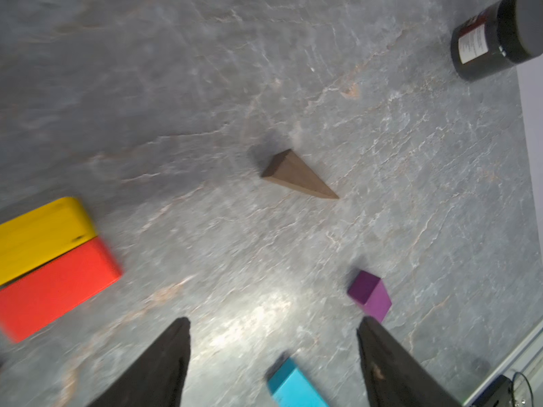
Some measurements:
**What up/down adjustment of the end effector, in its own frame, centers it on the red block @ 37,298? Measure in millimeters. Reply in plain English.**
The TCP, moving up or down in the gripper frame to center on the red block @ 37,298, needs to go 23 millimeters down.

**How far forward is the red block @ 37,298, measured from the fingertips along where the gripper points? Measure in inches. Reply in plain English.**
The axial distance from the jaws to the red block @ 37,298 is 1.4 inches.

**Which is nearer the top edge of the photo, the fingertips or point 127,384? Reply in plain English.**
The fingertips are nearer the top of the photo than point 127,384.

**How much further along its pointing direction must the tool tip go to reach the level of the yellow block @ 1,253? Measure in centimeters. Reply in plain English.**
Along where the gripper points, the separation between its tips and the yellow block @ 1,253 is 4.1 centimeters.

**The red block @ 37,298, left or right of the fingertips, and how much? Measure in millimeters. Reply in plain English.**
The lateral shift required before the jaws line up with the red block @ 37,298 is 139 millimeters left.

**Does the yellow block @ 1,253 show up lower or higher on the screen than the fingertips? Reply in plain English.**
In the image, the yellow block @ 1,253 appears higher than the fingertips.

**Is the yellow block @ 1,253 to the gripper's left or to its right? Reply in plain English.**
Compared with the jaws, the yellow block @ 1,253 is off to the left.

